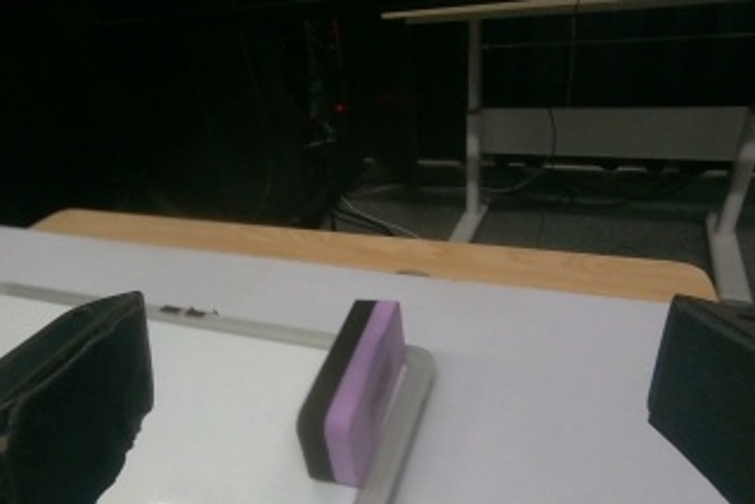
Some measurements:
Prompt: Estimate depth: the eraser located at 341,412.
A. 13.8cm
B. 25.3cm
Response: B

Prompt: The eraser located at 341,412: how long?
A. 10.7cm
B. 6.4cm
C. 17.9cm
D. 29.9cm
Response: A

